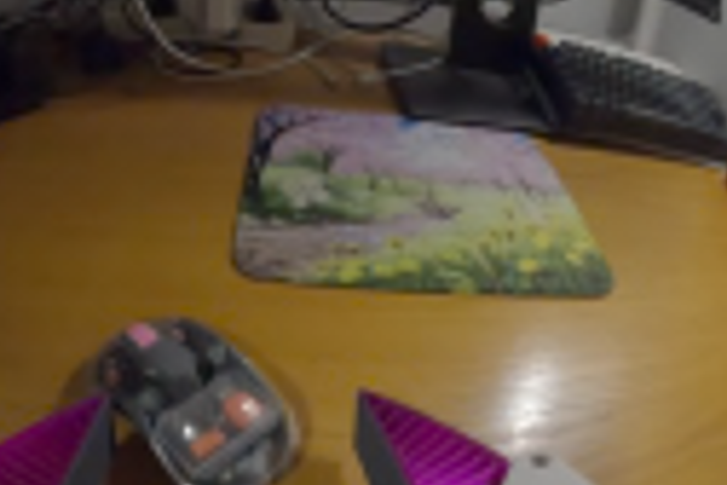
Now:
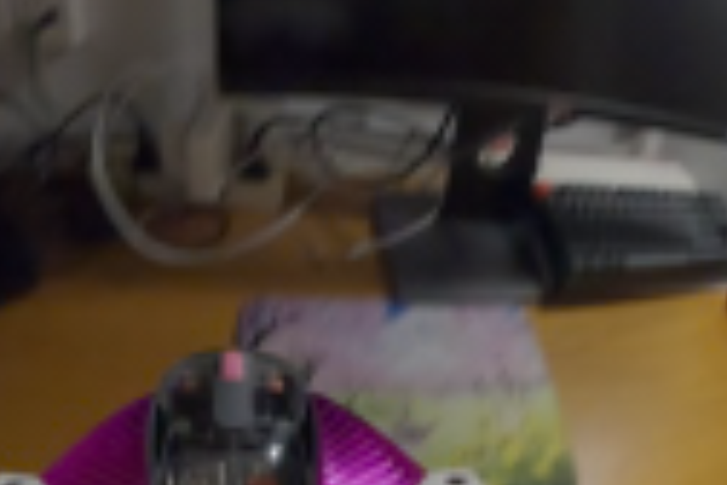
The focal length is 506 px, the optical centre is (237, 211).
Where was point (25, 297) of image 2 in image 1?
[38, 110]
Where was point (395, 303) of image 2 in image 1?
[407, 117]
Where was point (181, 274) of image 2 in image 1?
[197, 90]
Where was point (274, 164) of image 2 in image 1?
[284, 11]
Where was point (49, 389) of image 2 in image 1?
[61, 174]
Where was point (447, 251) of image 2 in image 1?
[454, 86]
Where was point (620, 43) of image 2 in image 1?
out of view
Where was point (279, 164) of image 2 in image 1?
[290, 12]
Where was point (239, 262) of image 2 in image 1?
[253, 84]
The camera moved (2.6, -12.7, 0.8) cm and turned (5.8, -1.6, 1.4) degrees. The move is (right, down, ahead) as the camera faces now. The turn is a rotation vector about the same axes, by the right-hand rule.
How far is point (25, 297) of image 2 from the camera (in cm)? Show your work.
In image 1: (38, 110)
Lens distortion: too large to triangulate
Depth ≈ 45.0 cm
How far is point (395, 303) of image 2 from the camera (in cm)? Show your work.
In image 1: (407, 117)
Lens distortion: too large to triangulate
Depth ≈ 43.2 cm
